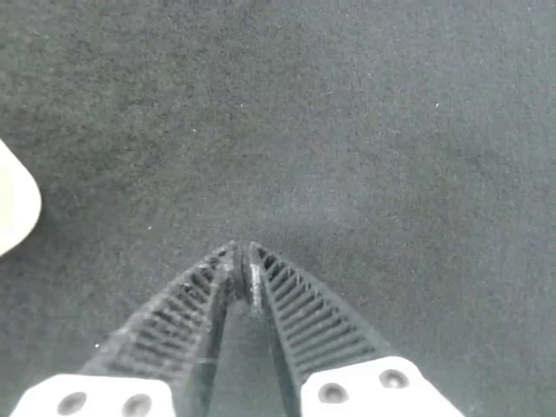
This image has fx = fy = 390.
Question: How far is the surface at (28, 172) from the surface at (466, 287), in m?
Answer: Best guess: 0.184 m.

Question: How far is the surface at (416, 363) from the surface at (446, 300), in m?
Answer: Best guess: 0.030 m.

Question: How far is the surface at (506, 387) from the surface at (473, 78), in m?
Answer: Best guess: 0.143 m.

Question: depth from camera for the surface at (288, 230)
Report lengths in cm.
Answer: That's 16.2 cm.

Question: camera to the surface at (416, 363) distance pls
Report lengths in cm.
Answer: Maybe 16.2 cm.

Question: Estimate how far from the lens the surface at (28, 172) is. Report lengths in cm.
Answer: The camera is 14.6 cm from the surface at (28, 172).

